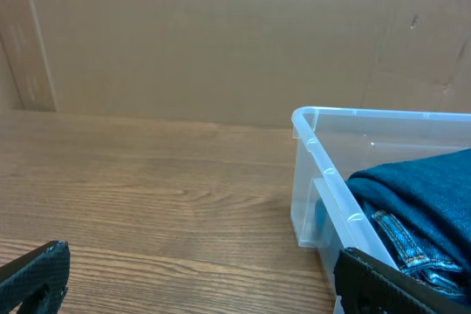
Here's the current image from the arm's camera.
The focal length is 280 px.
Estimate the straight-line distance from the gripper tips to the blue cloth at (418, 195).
approximately 7.5 inches

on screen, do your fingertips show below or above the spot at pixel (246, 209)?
below

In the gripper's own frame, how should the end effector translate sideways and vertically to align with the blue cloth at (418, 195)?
right by 6.1 inches / down by 1.7 inches

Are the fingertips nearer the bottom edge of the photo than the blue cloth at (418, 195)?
yes

